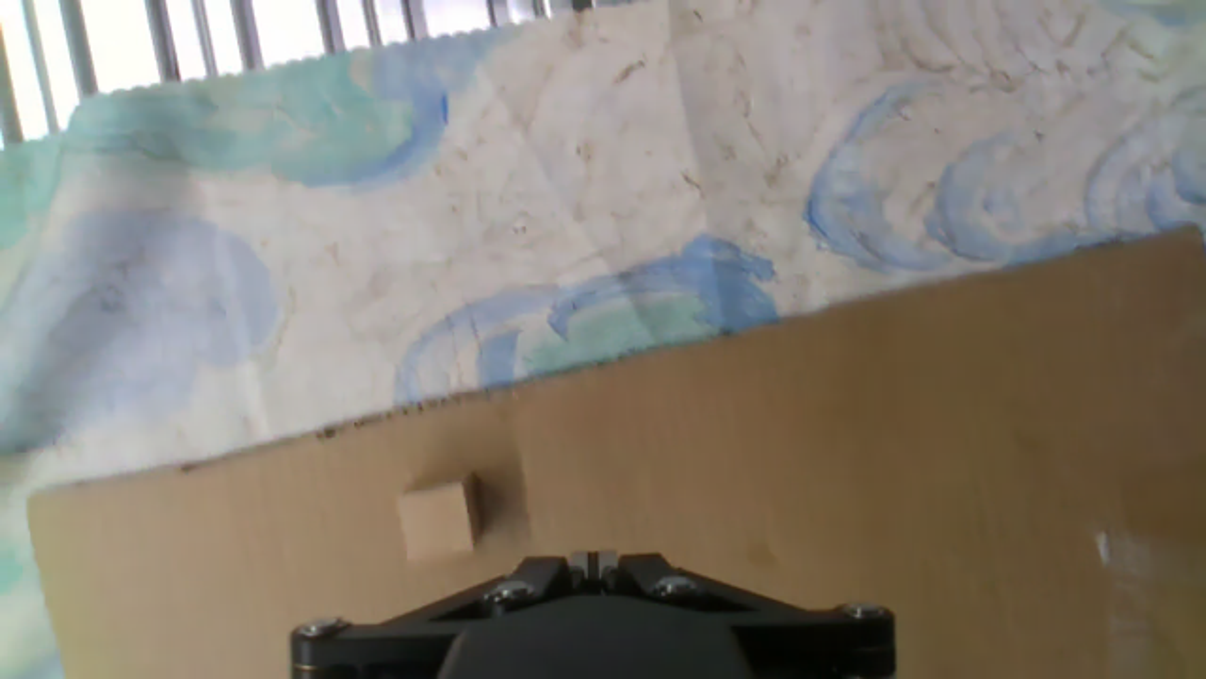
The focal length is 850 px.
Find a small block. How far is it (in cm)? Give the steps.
Location: (438, 510)
Edges: (401, 526), (475, 512)
Size in the image = sqrt((475 - 401)**2 + (526 - 512)**2) = 75 px
Physical size ~ 3.5 cm
Distance from the camera = focal length * physical size / size in the image = 850 * 3.5 / 75 = 39.7 cm
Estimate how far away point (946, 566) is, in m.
0.42
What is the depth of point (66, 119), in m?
0.42
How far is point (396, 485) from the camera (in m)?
0.43
